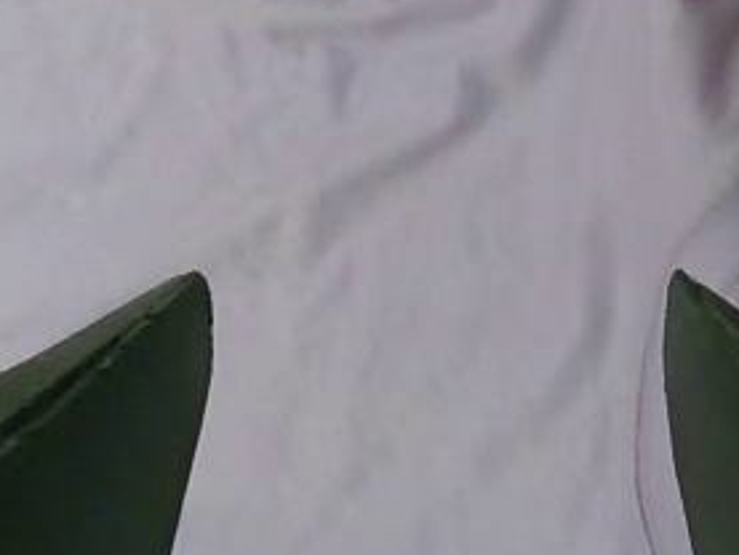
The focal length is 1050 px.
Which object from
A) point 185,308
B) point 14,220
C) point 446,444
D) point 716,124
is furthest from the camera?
point 14,220

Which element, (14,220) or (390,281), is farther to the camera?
(14,220)

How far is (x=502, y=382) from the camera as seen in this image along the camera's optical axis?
0.361 meters

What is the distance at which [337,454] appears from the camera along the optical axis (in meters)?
0.389

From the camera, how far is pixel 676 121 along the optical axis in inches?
11.48

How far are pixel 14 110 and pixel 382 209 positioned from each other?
0.581 feet

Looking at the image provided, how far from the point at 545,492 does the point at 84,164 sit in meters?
0.227

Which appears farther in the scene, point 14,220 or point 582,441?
point 14,220

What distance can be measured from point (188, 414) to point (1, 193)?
34.5 cm

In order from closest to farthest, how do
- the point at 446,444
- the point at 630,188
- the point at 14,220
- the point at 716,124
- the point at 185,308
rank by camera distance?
the point at 185,308 < the point at 716,124 < the point at 630,188 < the point at 446,444 < the point at 14,220

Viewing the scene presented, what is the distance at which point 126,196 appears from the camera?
1.405 feet

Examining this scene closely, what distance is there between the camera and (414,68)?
372 mm

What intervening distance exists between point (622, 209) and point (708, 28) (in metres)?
0.075

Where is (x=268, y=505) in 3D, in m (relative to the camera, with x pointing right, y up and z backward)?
(-0.036, -0.083, -0.403)

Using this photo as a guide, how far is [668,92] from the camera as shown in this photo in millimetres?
291

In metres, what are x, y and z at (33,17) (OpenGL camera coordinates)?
(-0.141, 0.110, -0.448)

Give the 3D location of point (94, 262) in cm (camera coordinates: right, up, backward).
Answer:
(-11.0, 0.7, -43.5)

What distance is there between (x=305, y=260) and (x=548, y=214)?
0.094m

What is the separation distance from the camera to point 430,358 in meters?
0.373

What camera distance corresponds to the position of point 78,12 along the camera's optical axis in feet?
1.434

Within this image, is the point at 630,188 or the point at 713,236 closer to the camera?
the point at 713,236

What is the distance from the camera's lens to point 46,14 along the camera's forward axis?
1.459 feet

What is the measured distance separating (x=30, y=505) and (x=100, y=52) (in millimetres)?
365
